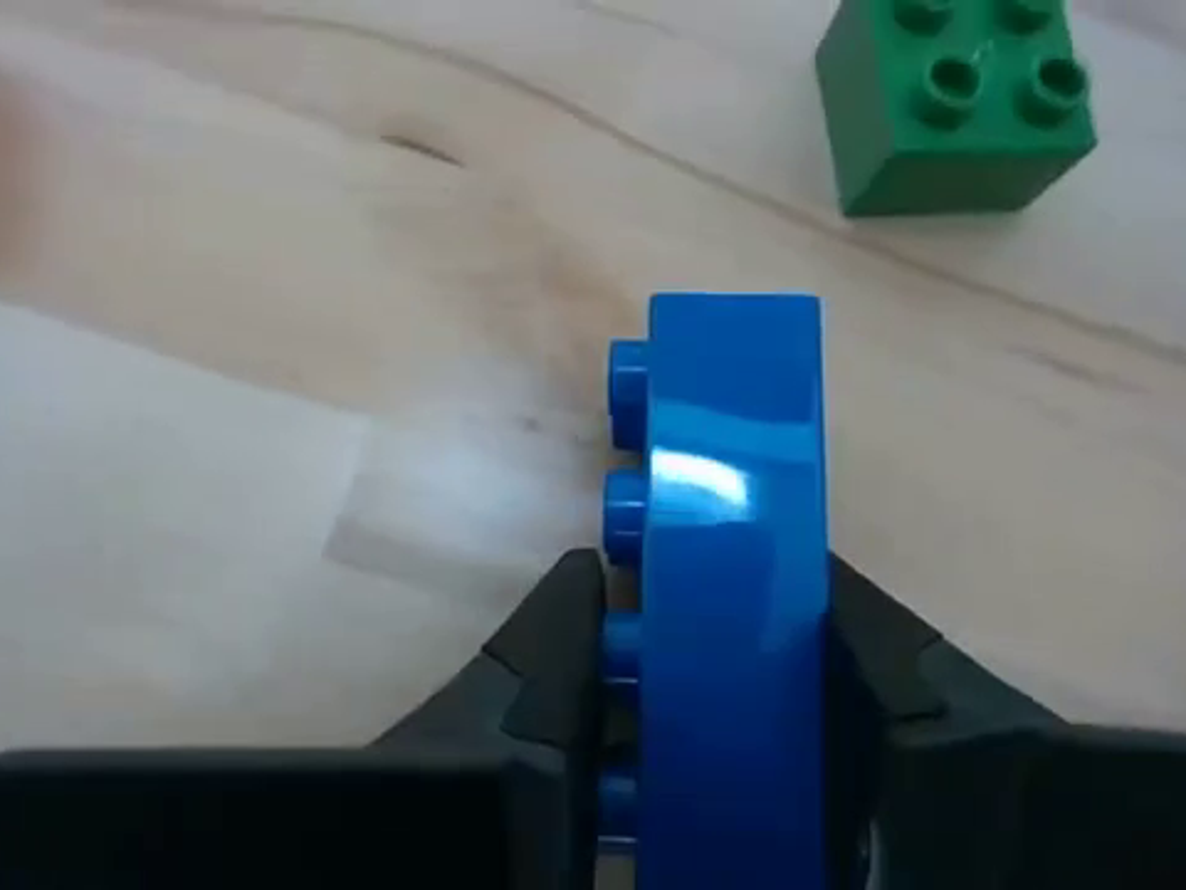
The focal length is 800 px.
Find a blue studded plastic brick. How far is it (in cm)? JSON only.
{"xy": [717, 391], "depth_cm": 9.4}
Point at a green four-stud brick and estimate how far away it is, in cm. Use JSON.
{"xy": [954, 82], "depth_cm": 11.6}
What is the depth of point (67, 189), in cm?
12.1
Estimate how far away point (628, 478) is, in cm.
9.5
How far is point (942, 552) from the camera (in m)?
0.12
